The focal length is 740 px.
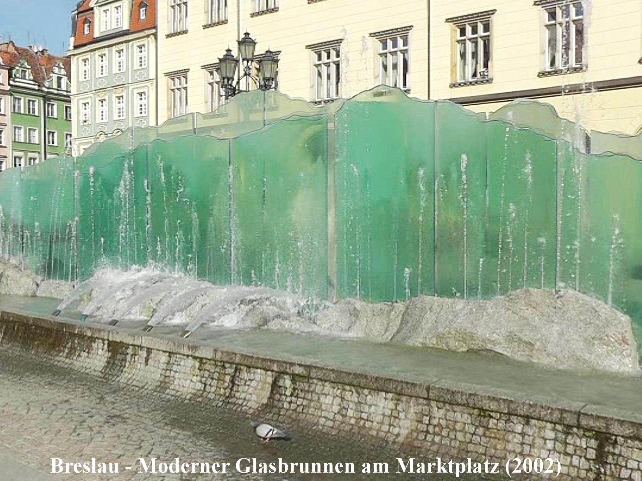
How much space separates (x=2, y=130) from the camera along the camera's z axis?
200 ft

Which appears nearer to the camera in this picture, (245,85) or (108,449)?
(108,449)

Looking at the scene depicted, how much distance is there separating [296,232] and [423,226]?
2.14m

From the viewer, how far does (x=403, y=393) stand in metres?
5.87

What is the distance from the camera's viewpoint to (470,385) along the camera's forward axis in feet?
18.7

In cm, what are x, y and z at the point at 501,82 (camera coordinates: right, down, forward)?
(527, -463, 2160)

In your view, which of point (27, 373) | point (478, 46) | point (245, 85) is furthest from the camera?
point (245, 85)

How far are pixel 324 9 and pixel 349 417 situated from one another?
22024 millimetres

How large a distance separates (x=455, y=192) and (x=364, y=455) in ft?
13.8

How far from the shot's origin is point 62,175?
16.1 m

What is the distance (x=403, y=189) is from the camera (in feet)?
31.3

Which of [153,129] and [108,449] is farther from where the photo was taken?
[153,129]

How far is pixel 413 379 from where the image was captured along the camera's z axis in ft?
19.3

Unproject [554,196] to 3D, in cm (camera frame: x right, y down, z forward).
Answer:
(260, -50, 825)

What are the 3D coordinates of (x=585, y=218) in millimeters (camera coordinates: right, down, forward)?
(2869, -235, 8027)

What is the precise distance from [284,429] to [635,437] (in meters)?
2.91

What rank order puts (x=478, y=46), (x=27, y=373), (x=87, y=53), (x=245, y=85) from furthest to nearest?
(x=87, y=53), (x=245, y=85), (x=478, y=46), (x=27, y=373)

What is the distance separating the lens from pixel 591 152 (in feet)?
32.6

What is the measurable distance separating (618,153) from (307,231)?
4.23m

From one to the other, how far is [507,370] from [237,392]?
8.37 ft

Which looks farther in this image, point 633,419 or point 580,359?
point 580,359

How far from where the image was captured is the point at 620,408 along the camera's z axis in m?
5.14

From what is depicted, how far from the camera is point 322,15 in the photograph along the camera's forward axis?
2601 centimetres
